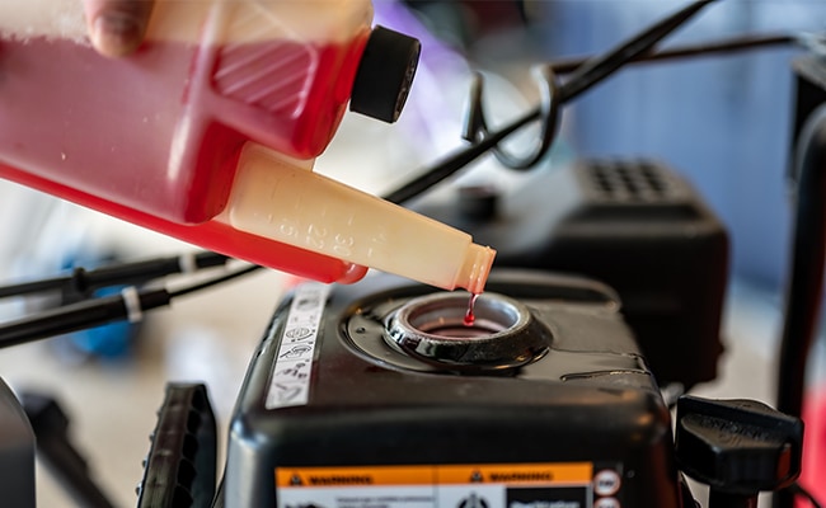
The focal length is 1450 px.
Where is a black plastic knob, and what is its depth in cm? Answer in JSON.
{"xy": [737, 445], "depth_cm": 51.9}
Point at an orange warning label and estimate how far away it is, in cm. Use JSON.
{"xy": [436, 475], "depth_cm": 50.7}
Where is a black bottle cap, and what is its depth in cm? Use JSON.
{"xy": [385, 75], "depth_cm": 49.8}
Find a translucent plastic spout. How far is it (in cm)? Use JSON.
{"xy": [350, 222], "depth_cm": 53.4}
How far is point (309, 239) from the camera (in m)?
0.533
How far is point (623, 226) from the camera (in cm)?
74.4
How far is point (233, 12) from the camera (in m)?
0.474
